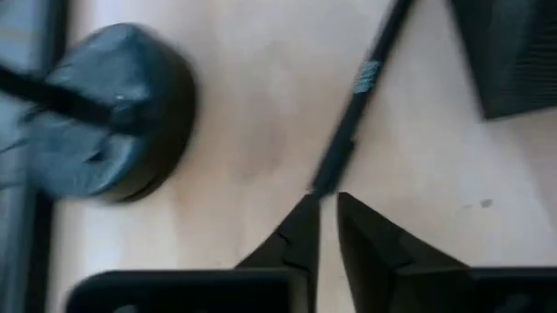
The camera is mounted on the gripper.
Question: Where does the black pen at x=354, y=106 sit relative to the end effector, in its frame, along all three axes? (Unit: mm) Roughly is fine.
Answer: right by 21 millimetres / up by 23 millimetres / forward by 64 millimetres

